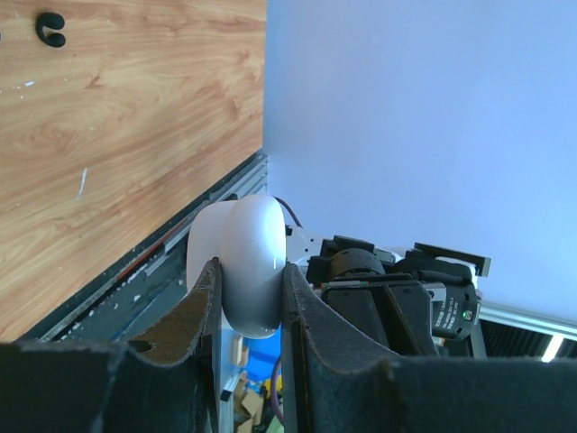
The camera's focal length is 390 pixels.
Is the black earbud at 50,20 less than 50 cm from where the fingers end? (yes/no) yes
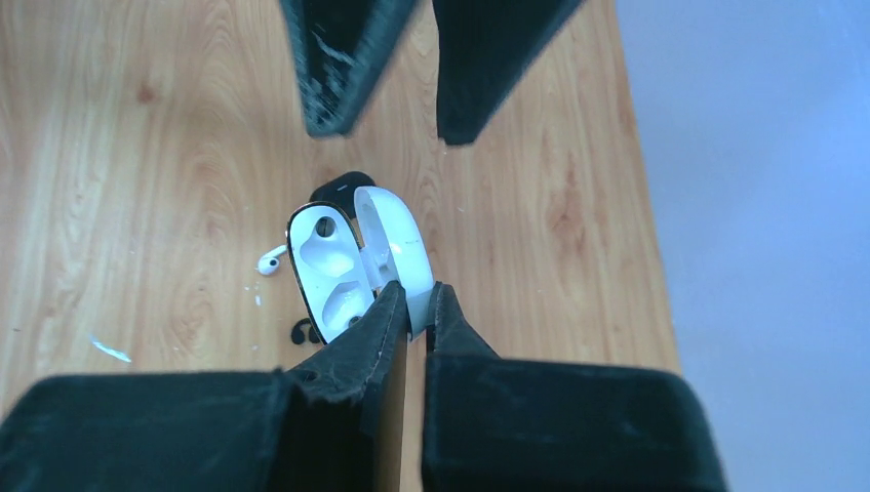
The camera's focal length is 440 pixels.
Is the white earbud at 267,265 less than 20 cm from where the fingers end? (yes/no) no
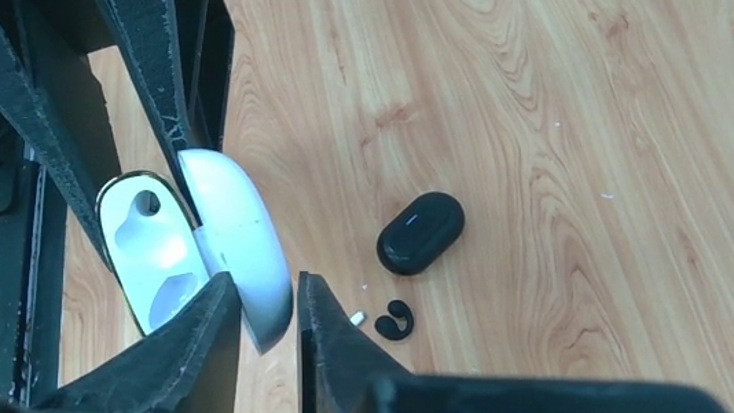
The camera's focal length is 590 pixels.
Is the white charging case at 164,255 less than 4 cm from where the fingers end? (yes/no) yes
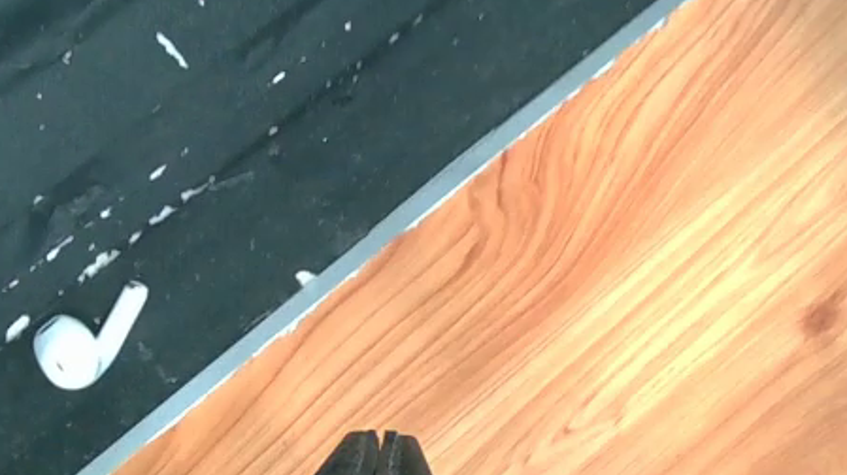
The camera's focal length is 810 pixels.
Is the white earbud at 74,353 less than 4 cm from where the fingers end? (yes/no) no
